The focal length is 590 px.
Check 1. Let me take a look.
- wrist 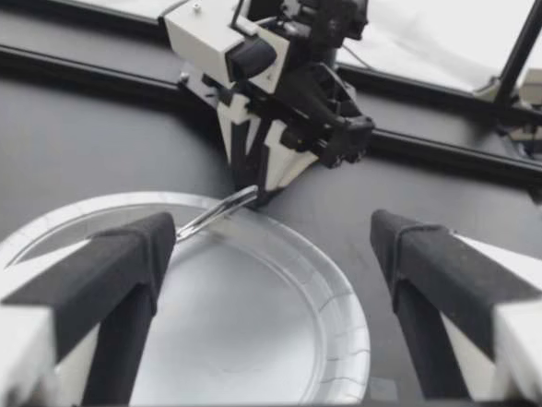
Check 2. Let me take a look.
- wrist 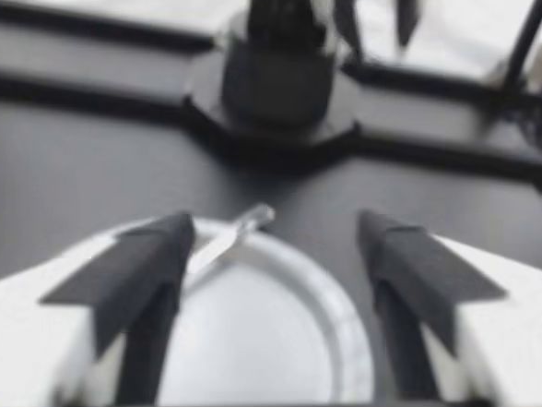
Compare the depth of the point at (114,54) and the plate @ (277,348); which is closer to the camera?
plate @ (277,348)
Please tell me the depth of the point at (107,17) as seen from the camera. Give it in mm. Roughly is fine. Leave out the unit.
722
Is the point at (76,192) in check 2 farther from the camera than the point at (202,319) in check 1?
Yes.
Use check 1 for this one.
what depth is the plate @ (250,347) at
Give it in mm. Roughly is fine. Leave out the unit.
362
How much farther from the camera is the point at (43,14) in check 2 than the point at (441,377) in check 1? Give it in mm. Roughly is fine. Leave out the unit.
618
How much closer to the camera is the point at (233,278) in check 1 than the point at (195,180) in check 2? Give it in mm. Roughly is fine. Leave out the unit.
130
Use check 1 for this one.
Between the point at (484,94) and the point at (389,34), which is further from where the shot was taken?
point at (389,34)
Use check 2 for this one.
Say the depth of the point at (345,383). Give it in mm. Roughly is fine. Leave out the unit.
380
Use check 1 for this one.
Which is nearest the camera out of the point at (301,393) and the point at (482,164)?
point at (301,393)
